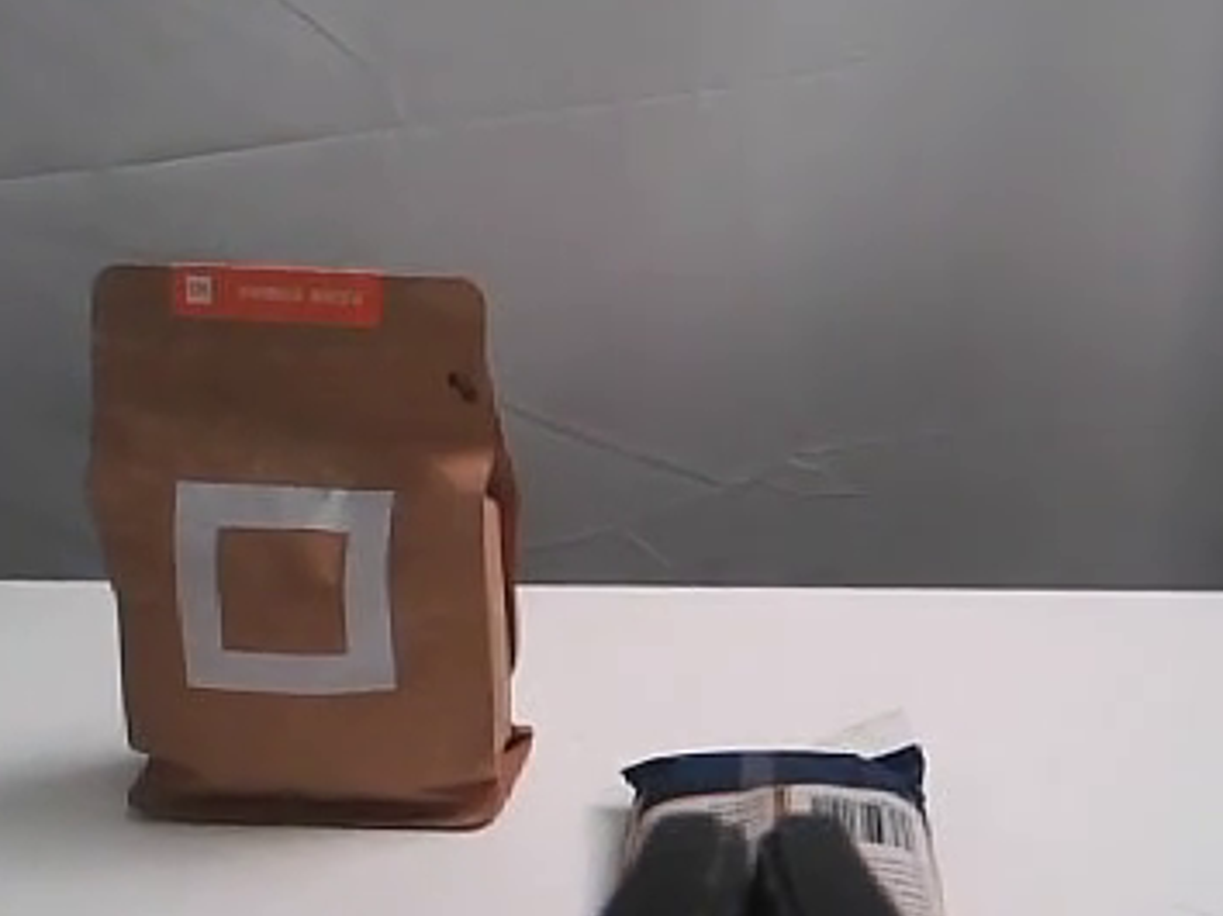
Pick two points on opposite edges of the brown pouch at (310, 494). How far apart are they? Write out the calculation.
Real size ≈ 18.6 cm
Edges: (310, 271), (310, 820)
Size in pixels = 820 - 271 = 549 px
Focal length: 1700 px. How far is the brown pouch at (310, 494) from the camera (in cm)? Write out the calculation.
Depth = focal length · real size / size in pixels = 1700 · 18.6 / 549 = 57.6 cm
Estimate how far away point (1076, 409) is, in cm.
99.4
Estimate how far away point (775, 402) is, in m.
0.999
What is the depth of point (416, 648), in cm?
55.2
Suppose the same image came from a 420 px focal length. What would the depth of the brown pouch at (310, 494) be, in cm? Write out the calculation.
Depth = focal length · real size / size in pixels = 420 · 18.6 / 549 = 14.2 cm
